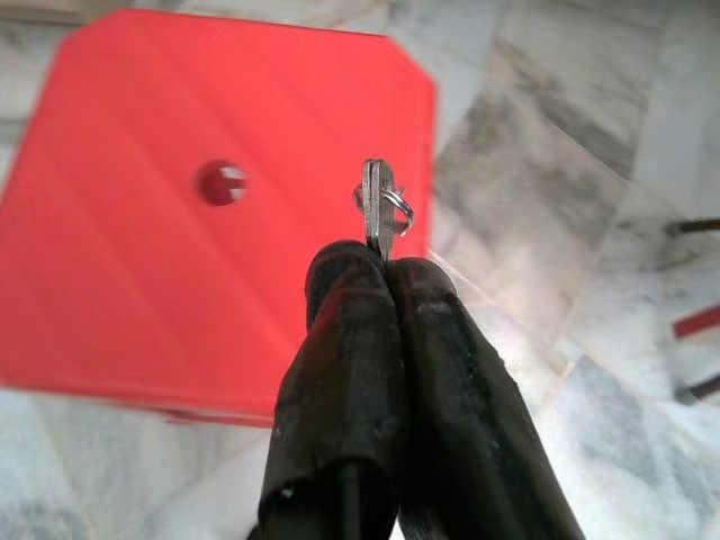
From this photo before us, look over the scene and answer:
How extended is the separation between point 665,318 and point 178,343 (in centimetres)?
75.1

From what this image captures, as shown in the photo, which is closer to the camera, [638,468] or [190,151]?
[190,151]

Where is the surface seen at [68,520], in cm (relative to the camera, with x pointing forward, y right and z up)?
(59.0, -37.5, -33.8)

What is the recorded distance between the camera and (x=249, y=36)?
316mm

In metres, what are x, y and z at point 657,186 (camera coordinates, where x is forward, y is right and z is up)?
(0.798, 0.538, 0.135)

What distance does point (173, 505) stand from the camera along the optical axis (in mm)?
600

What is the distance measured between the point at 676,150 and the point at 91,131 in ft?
3.034

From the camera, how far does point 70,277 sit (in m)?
0.260

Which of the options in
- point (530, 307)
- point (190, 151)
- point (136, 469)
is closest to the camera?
point (190, 151)

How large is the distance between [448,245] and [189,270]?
20.76 inches

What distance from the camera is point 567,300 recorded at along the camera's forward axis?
0.711m

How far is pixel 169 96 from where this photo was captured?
0.300 m

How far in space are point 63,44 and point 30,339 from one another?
0.203 meters

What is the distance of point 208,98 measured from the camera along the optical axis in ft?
0.983

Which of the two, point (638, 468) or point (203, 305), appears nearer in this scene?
point (203, 305)

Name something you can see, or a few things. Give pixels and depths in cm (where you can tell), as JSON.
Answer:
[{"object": "red plastic stool", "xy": [191, 224], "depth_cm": 27.1}, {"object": "ring", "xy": [396, 200]}]

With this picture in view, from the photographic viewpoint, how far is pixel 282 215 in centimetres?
27.4

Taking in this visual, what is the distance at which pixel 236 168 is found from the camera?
0.284 m
